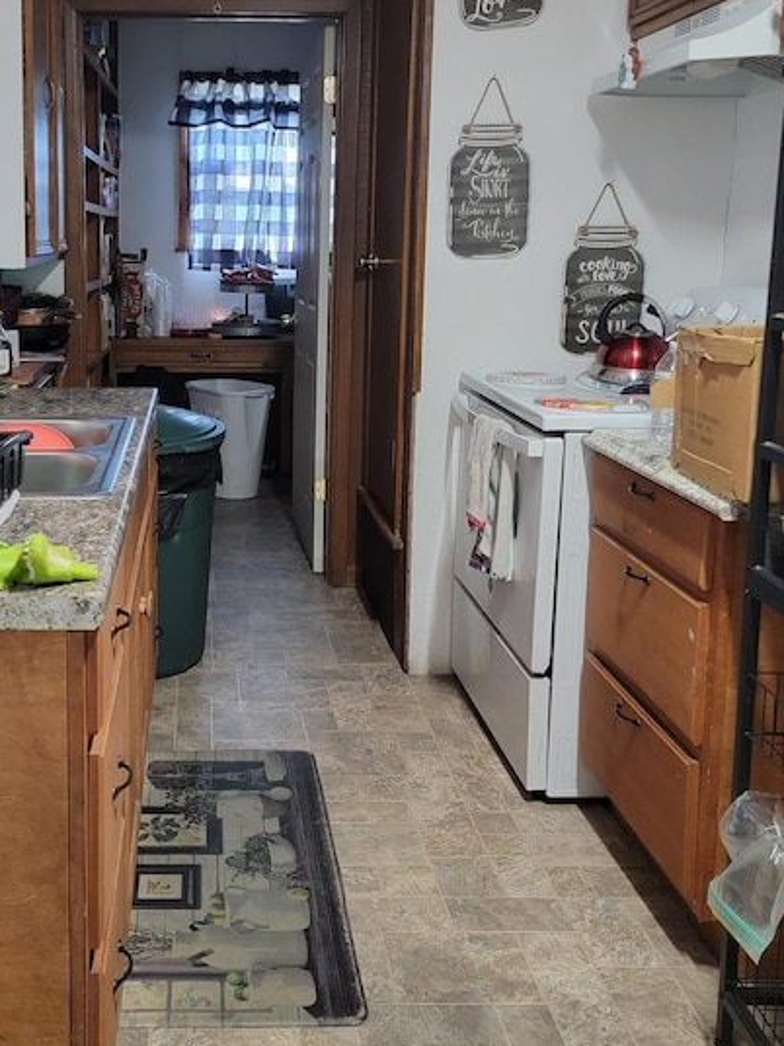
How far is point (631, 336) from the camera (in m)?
2.775
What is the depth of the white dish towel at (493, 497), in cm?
260.2
